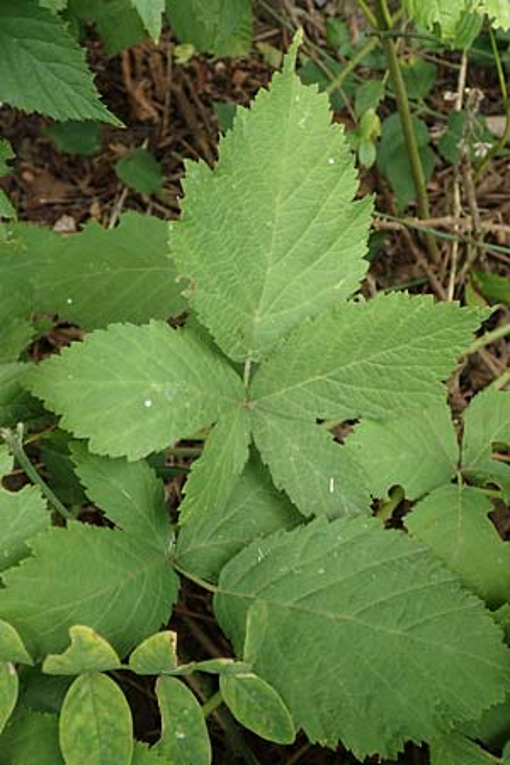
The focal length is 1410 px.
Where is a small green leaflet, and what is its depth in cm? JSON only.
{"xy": [272, 221], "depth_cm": 44.0}
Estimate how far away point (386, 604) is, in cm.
43.1
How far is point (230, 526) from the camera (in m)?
0.45
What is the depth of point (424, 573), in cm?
43.8
